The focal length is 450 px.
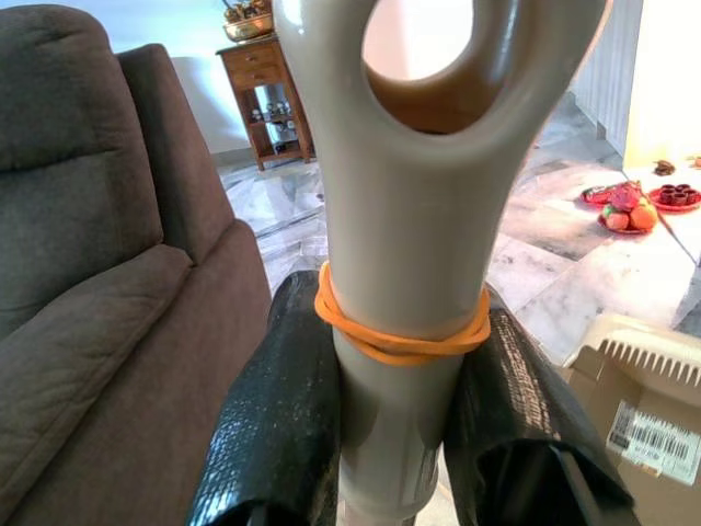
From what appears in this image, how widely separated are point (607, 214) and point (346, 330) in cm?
155.5

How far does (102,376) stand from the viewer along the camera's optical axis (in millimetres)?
584

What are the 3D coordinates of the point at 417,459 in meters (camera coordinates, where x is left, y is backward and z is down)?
(-0.011, -0.077, 0.034)

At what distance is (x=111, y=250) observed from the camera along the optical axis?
31.32 inches

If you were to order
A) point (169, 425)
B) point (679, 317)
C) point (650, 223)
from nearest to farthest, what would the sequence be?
point (169, 425) < point (679, 317) < point (650, 223)

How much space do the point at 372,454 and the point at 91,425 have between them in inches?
23.97

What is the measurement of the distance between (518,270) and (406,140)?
4.526 ft

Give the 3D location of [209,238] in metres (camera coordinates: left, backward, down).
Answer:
(0.288, -0.893, -0.045)

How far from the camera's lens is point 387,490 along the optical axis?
0.271ft

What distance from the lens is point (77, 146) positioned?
2.544 feet

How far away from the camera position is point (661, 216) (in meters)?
1.371

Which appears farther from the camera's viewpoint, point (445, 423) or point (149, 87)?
point (149, 87)

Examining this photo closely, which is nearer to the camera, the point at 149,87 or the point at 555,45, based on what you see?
the point at 555,45

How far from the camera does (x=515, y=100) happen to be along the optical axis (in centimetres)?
6.4

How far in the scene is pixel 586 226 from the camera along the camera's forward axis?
146.2 centimetres

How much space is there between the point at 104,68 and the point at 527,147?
0.885 meters

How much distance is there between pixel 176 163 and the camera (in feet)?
2.778
